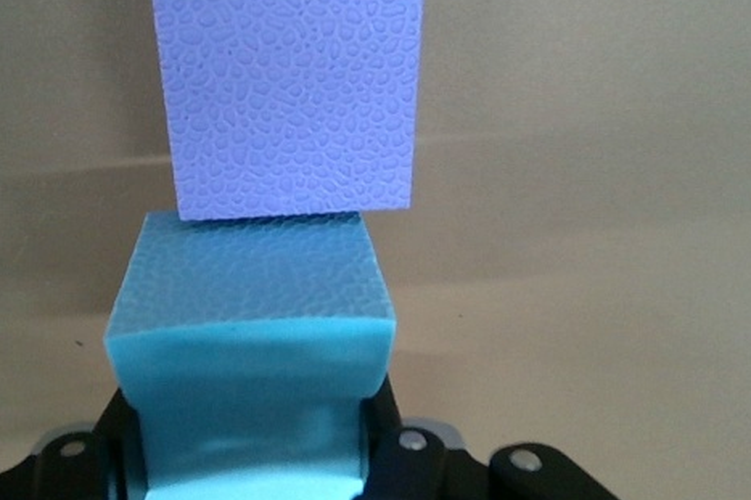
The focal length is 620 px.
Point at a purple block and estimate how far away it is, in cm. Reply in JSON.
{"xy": [290, 45], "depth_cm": 14.4}
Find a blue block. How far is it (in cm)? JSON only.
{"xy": [251, 331], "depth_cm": 12.4}
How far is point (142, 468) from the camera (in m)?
0.14
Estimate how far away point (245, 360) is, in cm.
12.5
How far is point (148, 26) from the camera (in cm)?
19.8
